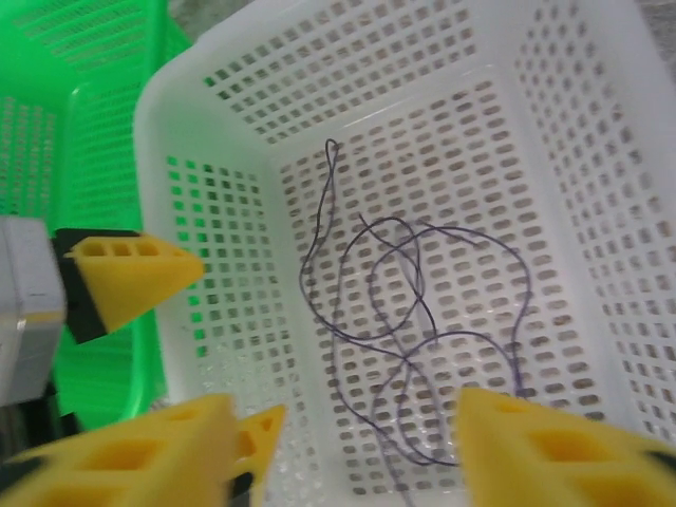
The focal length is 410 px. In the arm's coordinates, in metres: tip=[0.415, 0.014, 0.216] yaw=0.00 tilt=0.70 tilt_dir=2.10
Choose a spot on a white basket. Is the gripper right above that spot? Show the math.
White basket: at (512, 118)
Going straight down, the gripper lands at: (458, 345)
Error right in the picture ≈ 0.044 m
Error up in the picture ≈ 0.145 m
Picture right, in the arm's axes = (cos(yaw), sin(yaw)) = (cos(0.00), sin(0.00)) = (1.000, 0.000)
Picture up, in the arm's axes = (-sin(yaw), cos(yaw)) = (0.000, 1.000)
Move = error right * picture right + error up * picture up = 0.044 * (1.000, 0.000) + 0.145 * (0.000, 1.000) = (0.044, 0.145) m
New position = tip + move = (0.415, 0.014) + (0.044, 0.145) = (0.459, 0.159) m
Distance to move = sqrt(0.044^2 + 0.145^2) = 0.152 m
Lined up (within 0.02 m)? 0.152 >= 0.02, so no
